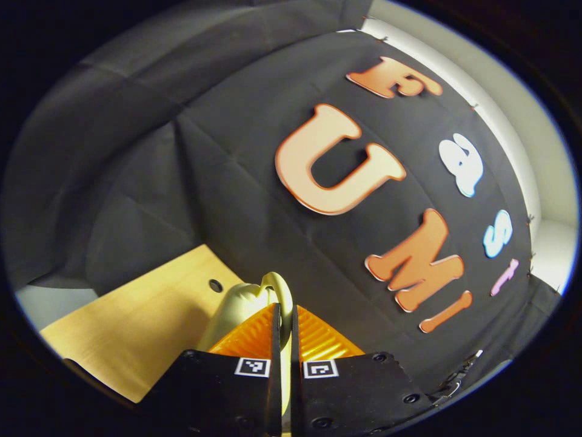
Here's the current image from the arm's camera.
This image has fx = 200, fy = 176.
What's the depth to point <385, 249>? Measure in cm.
59.6 centimeters
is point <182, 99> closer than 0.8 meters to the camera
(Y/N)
Y
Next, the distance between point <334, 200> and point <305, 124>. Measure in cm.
29.5 centimeters
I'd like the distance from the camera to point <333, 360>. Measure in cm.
6.0 centimeters
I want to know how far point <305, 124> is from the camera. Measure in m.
0.558 meters
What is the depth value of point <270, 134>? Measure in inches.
22.7 inches
